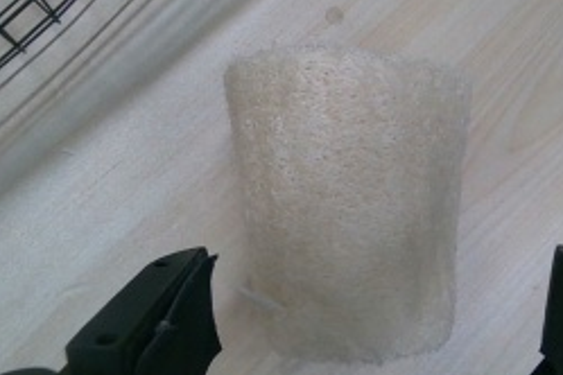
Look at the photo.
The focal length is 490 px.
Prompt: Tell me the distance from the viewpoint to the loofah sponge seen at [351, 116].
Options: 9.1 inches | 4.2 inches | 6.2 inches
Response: 4.2 inches

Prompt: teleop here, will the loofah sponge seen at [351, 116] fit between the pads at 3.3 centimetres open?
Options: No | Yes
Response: No

